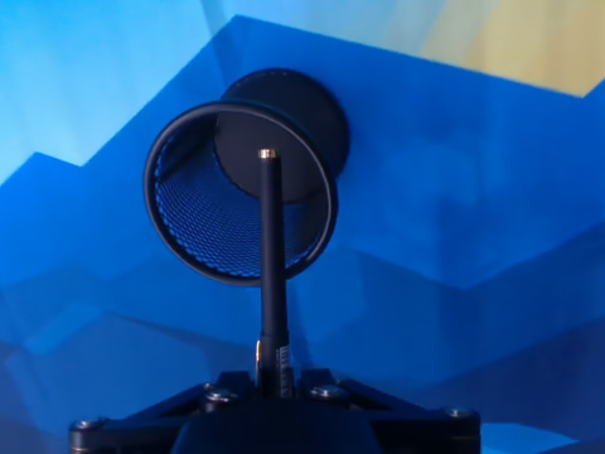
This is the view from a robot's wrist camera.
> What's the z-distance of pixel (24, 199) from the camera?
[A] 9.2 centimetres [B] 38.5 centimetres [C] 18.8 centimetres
B
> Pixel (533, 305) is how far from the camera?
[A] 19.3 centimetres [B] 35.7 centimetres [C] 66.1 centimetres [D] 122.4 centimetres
B
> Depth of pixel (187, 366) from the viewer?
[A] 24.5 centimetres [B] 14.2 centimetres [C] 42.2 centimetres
C
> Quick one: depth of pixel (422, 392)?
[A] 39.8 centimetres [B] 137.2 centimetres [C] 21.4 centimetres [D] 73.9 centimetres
A
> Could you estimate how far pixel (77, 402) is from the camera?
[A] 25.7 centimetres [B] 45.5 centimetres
B
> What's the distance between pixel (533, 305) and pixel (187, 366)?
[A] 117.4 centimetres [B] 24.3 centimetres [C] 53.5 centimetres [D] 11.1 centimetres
B
